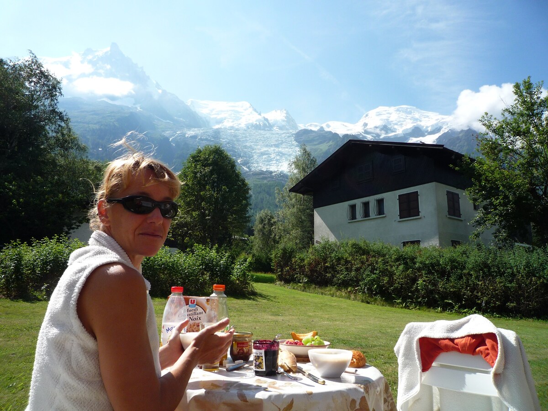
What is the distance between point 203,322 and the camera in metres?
2.44

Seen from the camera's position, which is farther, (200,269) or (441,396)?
(200,269)

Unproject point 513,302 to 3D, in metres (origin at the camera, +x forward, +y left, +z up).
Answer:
(14.48, -9.02, -3.68)

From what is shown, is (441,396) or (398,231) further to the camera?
(398,231)

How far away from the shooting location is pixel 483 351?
9.16ft

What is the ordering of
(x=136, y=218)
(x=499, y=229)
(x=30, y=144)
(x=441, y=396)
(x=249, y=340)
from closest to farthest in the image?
1. (x=136, y=218)
2. (x=249, y=340)
3. (x=441, y=396)
4. (x=499, y=229)
5. (x=30, y=144)

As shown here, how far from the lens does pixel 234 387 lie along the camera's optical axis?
1896 mm

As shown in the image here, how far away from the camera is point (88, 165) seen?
4116cm

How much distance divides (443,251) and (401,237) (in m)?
6.84

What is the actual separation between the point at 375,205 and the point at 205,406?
2526 cm

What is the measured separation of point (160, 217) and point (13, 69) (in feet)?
117

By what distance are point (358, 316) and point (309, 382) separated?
12064mm

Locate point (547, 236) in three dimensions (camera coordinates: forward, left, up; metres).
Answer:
(20.20, -14.42, -1.65)

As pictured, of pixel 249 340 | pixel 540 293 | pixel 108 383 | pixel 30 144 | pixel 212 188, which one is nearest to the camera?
pixel 108 383

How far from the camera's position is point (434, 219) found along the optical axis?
22.3 meters

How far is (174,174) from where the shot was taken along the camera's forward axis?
74.6 inches

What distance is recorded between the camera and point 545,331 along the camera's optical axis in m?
11.4

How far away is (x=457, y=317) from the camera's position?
14.1 meters

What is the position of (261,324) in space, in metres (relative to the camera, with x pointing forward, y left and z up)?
(9.99, 0.33, -3.11)

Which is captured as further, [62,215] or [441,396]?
[62,215]

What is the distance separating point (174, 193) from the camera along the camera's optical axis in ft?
6.21

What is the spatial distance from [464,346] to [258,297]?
13.5 metres

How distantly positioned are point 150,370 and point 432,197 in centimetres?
2333
